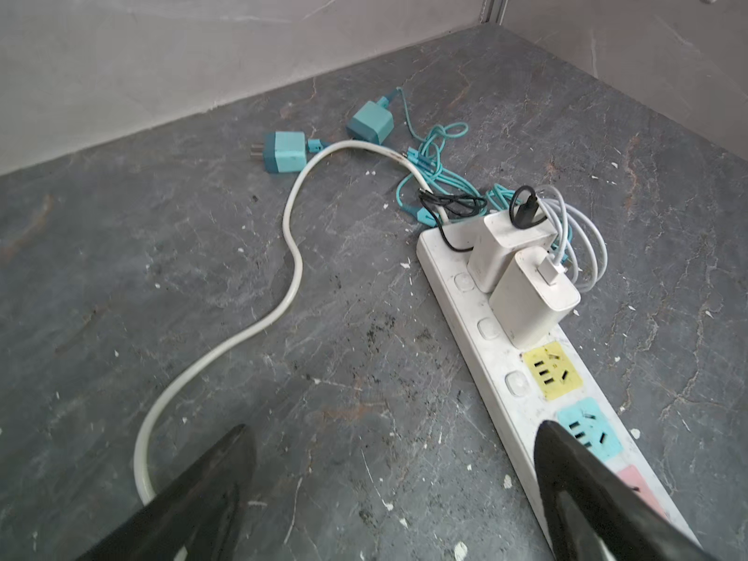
Suppose the robot spins its wrist half a turn around the camera's viewing axis. Would the white adapter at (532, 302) then appear left or right of the plug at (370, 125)? left
By the rule that equal-sized things look smaller with distance, which of two equal-sized objects at these positions would seem smallest, the white adapter or the plug? the plug
In the OpenGL convention, where the camera looks down the negative z axis, which object has the more negative z value, the plug or the white power strip? the plug
Cropping steadily from the right border, which object starts losing pixels first: the plug or the white adapter? the white adapter
Suppose the picture is rotated 360 degrees. Which side of the gripper would the white power strip then be on, left or right? right
To measure how far the white power strip is from the gripper, holding the tape's zero end at the white power strip, which way would the tape run as seen from the camera, left or right? left
